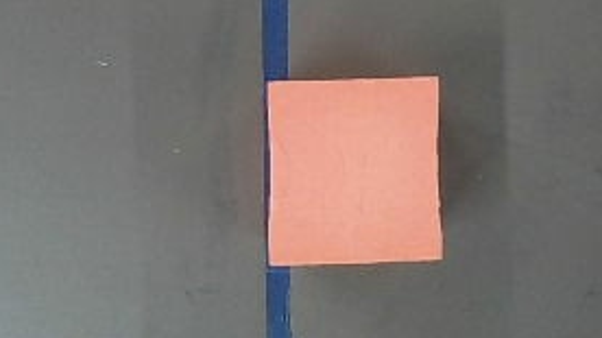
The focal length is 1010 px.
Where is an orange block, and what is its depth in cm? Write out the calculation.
Pixel: (356, 142)
Edges: (350, 81), (356, 262)
Size in pixels = sqrt((356 - 350)^2 + (262 - 81)^2) = 181 px
Real size: about 6.2 cm
Distance from the camera = focal length * real size / size in pixels = 1010 * 6.2 / 181 = 34.6 cm
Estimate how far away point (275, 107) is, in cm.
34.5
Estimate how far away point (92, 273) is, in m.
0.409
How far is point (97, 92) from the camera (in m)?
0.401
